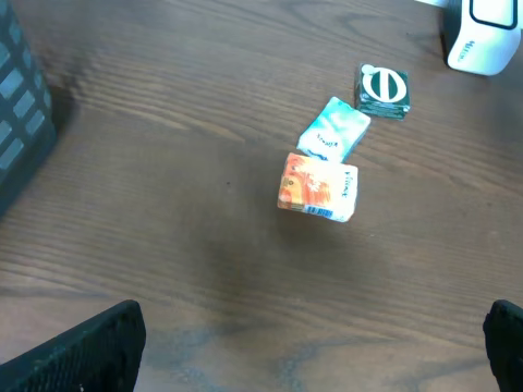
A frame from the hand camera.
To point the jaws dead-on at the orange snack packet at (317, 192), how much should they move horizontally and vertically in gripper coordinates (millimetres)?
You'd move 5 millimetres to the right and 75 millimetres down.
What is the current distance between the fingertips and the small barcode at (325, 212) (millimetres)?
Around 252 millimetres, I'd say.
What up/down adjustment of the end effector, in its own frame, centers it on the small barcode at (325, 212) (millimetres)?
The up/down move of the end effector in its own frame that lines it up with the small barcode at (325, 212) is 94 millimetres down.
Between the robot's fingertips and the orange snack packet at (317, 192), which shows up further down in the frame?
In the frame, the robot's fingertips appear further down.
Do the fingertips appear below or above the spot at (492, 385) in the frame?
The fingertips appear above the spot at (492, 385) in the frame.
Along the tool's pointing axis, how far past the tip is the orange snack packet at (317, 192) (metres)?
Still 0.239 metres.
